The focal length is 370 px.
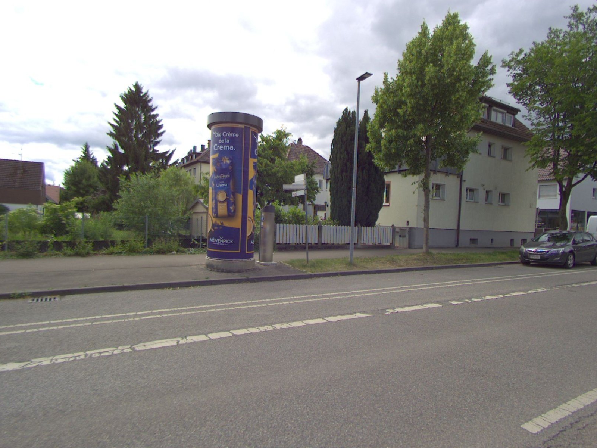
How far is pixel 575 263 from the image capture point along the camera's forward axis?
52.2ft

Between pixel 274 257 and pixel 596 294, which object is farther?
pixel 274 257

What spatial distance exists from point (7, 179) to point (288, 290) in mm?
50239

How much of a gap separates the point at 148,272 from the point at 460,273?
29.7 ft

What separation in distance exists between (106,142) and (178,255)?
44818 mm

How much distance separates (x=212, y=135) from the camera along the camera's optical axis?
10.2 m

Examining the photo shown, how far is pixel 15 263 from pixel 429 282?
10448 mm

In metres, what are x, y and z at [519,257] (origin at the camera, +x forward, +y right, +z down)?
(16.38, 9.58, 1.39)

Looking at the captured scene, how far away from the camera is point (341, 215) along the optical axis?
17977 millimetres

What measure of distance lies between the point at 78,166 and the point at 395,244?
253 feet

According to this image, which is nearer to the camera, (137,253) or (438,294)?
(438,294)

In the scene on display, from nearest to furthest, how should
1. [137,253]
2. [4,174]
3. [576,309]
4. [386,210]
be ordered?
[576,309] < [137,253] < [386,210] < [4,174]

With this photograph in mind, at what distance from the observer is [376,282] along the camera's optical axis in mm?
9304

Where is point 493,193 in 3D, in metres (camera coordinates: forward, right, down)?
(24.20, 12.51, -1.89)

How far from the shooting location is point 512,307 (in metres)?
6.87

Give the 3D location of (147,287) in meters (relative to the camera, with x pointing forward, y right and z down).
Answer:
(7.65, -3.19, 1.29)

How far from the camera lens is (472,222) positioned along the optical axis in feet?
75.5

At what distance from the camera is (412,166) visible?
16010 millimetres

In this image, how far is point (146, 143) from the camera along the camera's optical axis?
49812 millimetres

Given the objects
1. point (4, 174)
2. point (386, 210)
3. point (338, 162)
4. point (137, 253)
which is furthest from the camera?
point (4, 174)

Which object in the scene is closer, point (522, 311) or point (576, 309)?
point (522, 311)

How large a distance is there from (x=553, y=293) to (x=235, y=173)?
8.04 meters

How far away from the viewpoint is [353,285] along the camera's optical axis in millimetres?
8789
